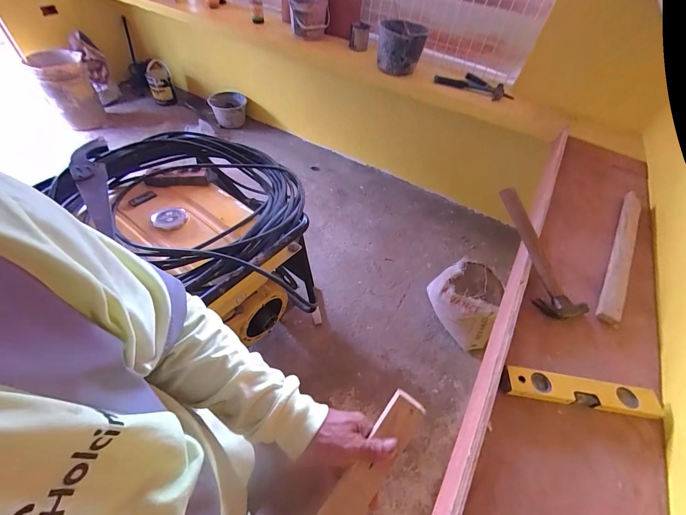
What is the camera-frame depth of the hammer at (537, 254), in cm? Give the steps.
Opposite edges: (499, 192), (577, 316)
Real span parallel to the image plane ~ 35.7 cm
Apparent span = sqrt((577 - 499)**2 + (316 - 192)**2) = 146 px
Focal length ~ 320 px
Distance = focal length * real span / apparent span = 320 * 35.7 / 146 = 78.2 cm
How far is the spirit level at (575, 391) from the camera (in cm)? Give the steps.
Opposite edges: (508, 380), (662, 406)
Real span parallel to the image plane ~ 29.7 cm
Apparent span = sqrt((662 - 508)**2 + (406 - 380)**2) = 156 px
Distance = focal length * real span / apparent span = 320 * 29.7 / 156 = 60.9 cm
